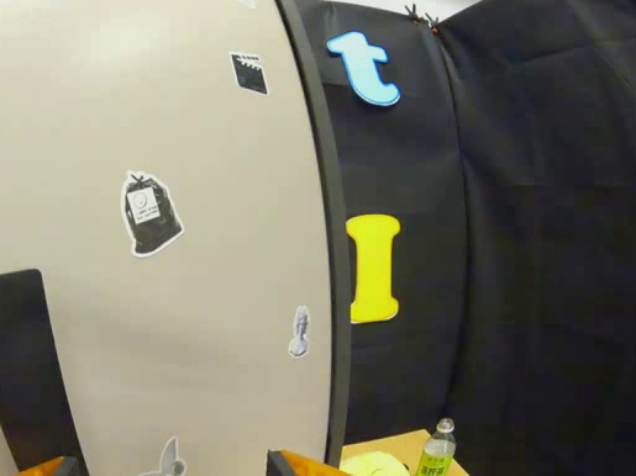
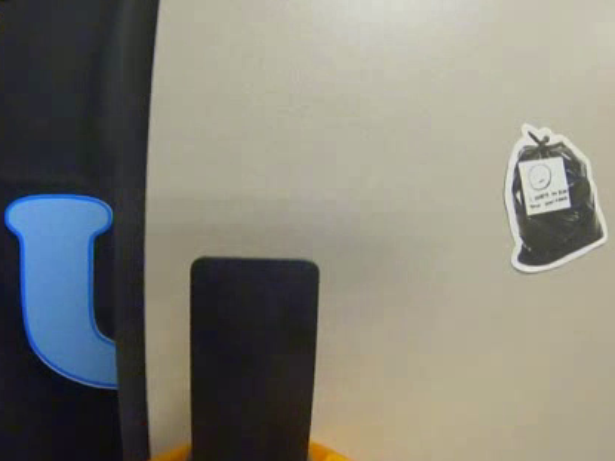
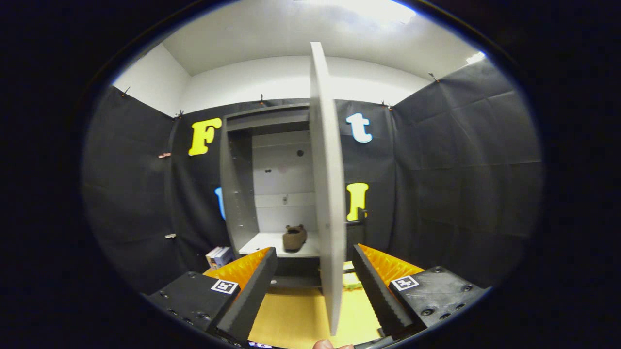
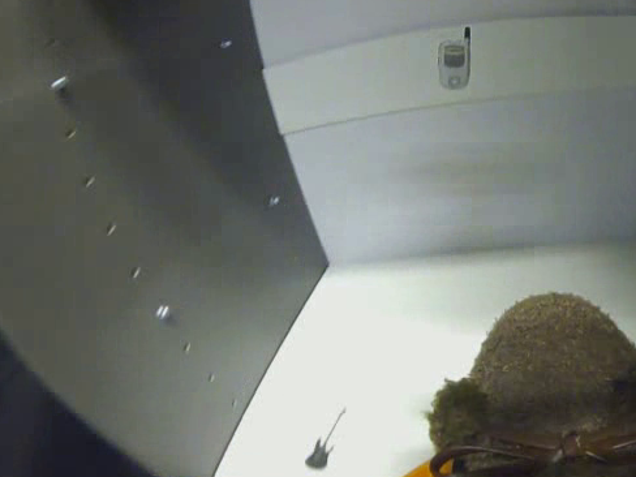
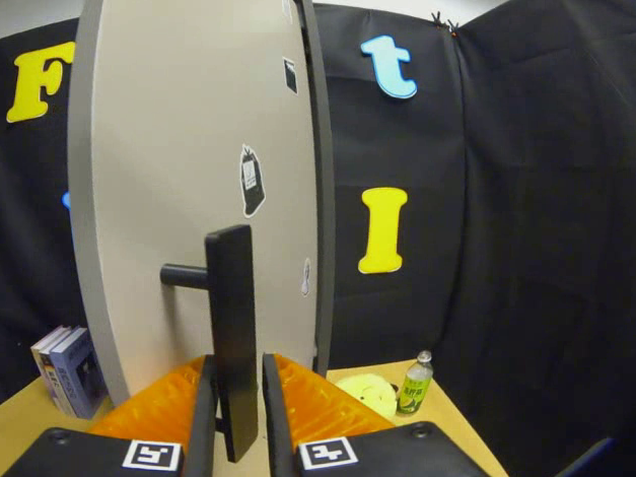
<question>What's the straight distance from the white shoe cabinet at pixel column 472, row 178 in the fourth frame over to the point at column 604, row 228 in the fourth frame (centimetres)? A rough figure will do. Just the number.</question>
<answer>13</answer>
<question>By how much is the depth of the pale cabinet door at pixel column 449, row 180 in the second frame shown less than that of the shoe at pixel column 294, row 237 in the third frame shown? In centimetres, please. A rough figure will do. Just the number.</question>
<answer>40</answer>
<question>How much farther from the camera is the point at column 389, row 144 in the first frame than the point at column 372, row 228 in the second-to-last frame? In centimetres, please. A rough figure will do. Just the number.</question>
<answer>59</answer>
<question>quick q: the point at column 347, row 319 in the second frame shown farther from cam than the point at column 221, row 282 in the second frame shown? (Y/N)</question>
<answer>Y</answer>
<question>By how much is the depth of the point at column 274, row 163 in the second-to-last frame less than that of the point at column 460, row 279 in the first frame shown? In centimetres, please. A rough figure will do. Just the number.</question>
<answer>70</answer>
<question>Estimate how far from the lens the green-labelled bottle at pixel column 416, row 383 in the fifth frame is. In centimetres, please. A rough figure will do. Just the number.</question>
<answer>63</answer>
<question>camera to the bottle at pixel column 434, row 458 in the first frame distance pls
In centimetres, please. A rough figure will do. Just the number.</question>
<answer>58</answer>
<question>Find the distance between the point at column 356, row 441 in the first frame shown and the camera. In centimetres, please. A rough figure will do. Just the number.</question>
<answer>102</answer>
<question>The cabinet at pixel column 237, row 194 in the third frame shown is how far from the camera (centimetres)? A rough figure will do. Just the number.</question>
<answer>61</answer>
